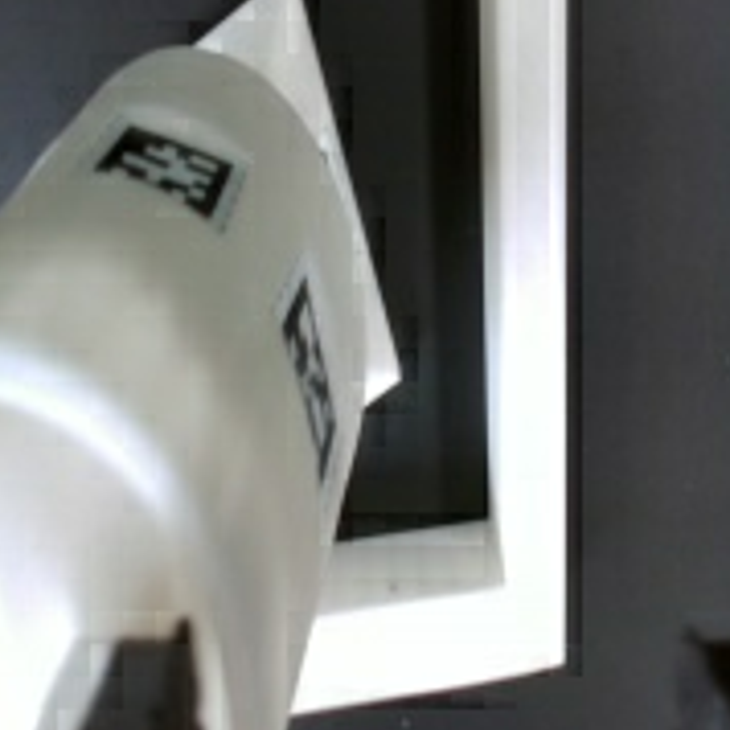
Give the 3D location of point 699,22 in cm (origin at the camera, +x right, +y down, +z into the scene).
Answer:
(11.4, -6.6, 21.7)

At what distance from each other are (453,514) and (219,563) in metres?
0.162

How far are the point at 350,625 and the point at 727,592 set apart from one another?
0.152m

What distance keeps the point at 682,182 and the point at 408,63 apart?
0.331 feet

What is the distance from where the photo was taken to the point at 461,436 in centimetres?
24.0

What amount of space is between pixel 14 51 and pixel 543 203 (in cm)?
17.2

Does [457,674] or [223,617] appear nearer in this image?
[223,617]

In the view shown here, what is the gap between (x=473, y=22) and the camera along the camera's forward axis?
0.216 m

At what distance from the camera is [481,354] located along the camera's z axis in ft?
0.770

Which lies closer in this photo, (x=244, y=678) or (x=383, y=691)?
(x=244, y=678)

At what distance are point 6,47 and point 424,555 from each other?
17.0 centimetres

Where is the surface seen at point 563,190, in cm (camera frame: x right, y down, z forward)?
(6.0, -3.0, 19.3)

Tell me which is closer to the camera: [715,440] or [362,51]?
[362,51]

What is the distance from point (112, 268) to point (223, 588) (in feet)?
0.105

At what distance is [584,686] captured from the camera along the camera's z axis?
259mm

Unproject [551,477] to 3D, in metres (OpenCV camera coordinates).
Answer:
(0.061, 0.021, 0.210)

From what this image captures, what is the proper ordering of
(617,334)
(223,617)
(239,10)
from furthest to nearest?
(617,334)
(239,10)
(223,617)

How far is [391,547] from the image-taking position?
241 mm

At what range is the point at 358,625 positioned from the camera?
8.65 inches

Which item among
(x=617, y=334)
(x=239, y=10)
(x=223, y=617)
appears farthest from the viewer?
(x=617, y=334)

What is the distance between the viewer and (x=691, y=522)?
0.248 meters

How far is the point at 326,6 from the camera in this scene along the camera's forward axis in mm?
214

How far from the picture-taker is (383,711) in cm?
26.0
